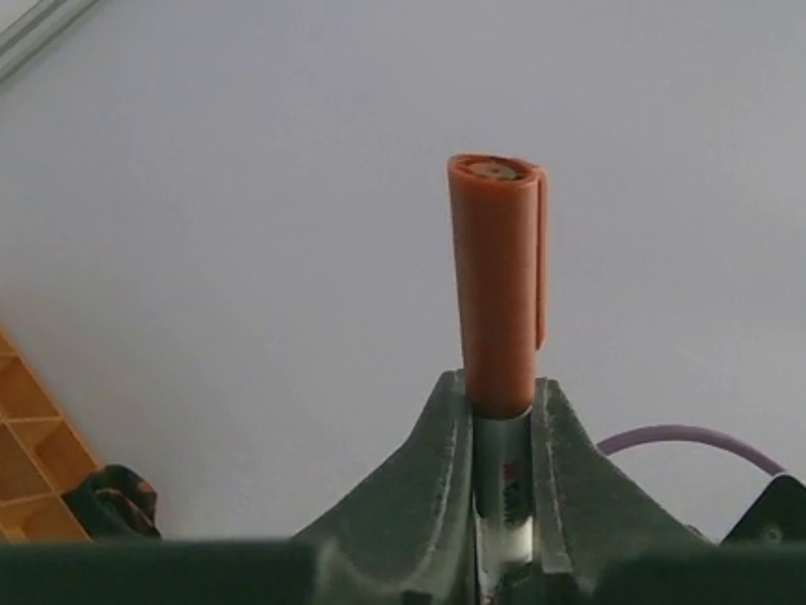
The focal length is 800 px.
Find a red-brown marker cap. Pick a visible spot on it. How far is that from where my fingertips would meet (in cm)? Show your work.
Where the fingertips would meet: at (509, 392), depth ≈ 14.9 cm
Red-brown marker cap: at (497, 185), depth ≈ 10.1 cm
Forward = object depth - fingertip depth = 10.1 - 14.9 = -4.8 cm
Right of the fingertips ≈ -0.1 cm
Down from the fingertips ≈ -3.2 cm
Distance = sqrt(forward^2 + right^2 + down^2) = sqrt((-4.8)^2 + (-0.1)^2 + (-3.2)^2) = 5.8 cm
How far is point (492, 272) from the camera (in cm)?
10.7
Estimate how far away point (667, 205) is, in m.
0.81
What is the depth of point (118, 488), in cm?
75.4
